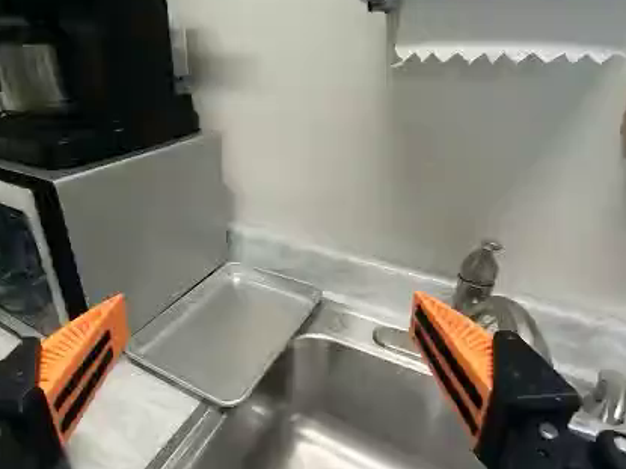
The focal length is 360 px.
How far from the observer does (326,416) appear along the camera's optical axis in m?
0.697

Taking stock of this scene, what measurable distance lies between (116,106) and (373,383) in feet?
2.000

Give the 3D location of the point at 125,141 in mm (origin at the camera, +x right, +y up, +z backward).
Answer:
(-282, 140, -506)

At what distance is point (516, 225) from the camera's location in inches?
24.48

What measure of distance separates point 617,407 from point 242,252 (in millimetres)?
669

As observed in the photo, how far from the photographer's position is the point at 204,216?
0.695m

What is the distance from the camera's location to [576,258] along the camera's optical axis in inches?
24.01

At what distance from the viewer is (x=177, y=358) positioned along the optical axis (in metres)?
0.579

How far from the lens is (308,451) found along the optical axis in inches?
26.40

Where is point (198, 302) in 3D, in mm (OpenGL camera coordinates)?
(-232, -137, -706)

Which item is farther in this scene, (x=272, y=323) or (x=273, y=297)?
(x=273, y=297)

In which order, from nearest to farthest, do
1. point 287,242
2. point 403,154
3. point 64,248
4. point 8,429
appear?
point 8,429 < point 64,248 < point 403,154 < point 287,242

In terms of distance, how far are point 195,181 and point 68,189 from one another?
25.1 cm

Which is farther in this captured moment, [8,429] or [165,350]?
[165,350]

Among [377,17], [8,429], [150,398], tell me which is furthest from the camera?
[377,17]

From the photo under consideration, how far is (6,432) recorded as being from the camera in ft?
0.312

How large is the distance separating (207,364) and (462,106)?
0.569 meters

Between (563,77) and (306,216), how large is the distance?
0.457 metres

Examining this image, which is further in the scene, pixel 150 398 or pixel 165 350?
pixel 165 350

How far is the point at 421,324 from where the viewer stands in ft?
0.580

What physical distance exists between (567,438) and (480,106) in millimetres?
546

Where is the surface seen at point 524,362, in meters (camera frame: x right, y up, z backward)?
(0.071, -0.044, -0.135)

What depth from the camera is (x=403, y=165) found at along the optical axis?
2.116 feet
